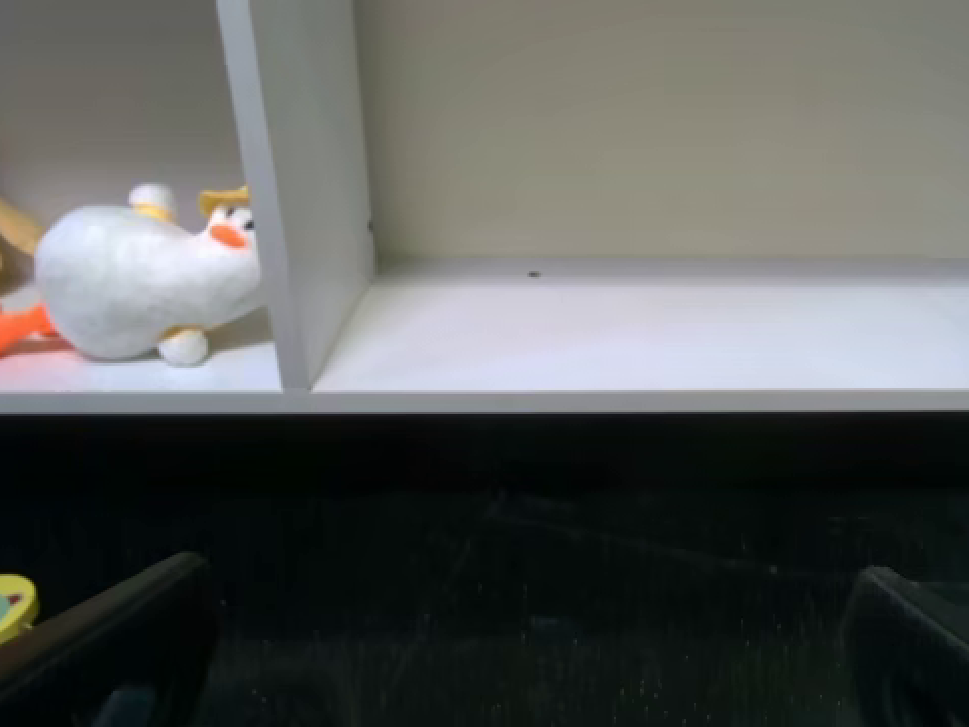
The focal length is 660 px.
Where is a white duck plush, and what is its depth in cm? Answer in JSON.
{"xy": [142, 283], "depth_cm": 31.3}
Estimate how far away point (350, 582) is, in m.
0.325
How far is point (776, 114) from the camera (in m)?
0.444
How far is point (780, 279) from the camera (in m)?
0.453
